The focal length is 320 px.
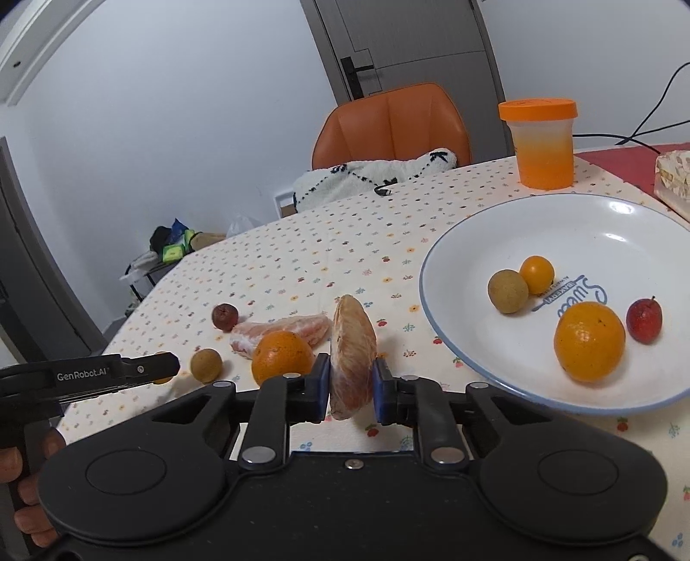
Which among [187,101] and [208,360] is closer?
[208,360]

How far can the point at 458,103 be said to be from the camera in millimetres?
1415

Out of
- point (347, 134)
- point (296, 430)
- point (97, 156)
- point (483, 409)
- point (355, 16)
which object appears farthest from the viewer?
point (97, 156)

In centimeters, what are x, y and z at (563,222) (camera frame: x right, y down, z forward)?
(16.7, -5.0, 21.5)

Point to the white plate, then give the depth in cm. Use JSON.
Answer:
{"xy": [435, 302], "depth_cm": 17.2}

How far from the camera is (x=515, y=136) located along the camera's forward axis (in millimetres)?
321

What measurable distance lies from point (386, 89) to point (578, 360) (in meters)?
1.625

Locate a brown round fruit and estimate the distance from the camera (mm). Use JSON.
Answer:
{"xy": [206, 366], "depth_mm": 220}

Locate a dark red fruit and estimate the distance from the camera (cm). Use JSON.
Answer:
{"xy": [224, 316], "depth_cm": 27.3}

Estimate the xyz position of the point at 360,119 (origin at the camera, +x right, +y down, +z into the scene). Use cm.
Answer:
(2.0, -49.0, 87.1)

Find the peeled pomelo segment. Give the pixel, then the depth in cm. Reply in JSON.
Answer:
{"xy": [353, 356], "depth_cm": 12.6}

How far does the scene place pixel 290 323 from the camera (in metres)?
0.231

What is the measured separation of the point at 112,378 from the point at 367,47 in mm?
1680

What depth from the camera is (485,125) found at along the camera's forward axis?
146.6 centimetres

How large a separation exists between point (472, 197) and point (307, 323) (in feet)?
0.843

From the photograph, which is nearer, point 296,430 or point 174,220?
point 296,430

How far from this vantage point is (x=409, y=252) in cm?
29.7

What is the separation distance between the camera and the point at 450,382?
0.166 meters

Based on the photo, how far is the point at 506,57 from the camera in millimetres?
1137

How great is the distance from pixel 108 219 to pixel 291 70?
1554mm

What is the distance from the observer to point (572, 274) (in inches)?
7.48
